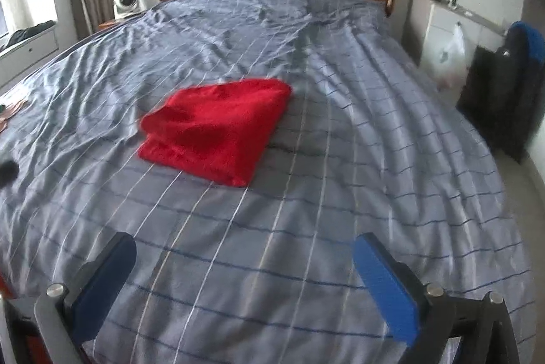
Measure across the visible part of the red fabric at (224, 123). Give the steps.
Real size ≈ 17.4 cm
Edge pixels: (164, 104), (269, 138)
Apparent size = sqrt((269 - 164)^2 + (138 - 104)^2) = 110 px
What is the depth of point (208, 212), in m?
0.304
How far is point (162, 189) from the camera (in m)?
0.331
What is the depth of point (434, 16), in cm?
103.6
